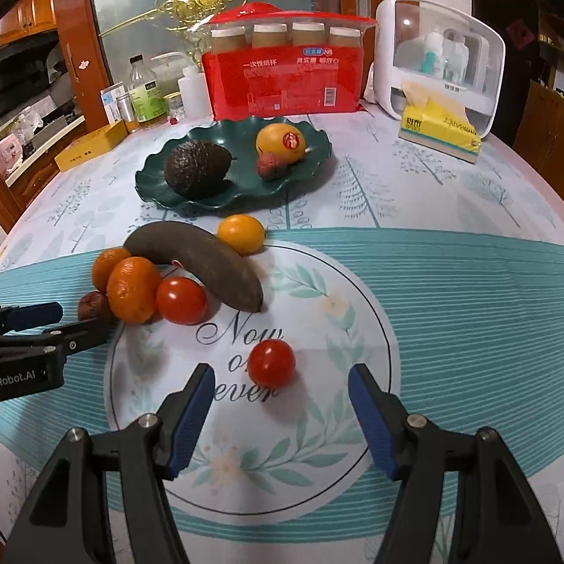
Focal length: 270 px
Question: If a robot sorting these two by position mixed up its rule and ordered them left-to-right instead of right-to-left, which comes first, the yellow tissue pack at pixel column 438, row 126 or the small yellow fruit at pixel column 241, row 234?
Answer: the small yellow fruit

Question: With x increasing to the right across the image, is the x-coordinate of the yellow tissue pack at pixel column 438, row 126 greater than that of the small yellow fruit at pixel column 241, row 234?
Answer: yes

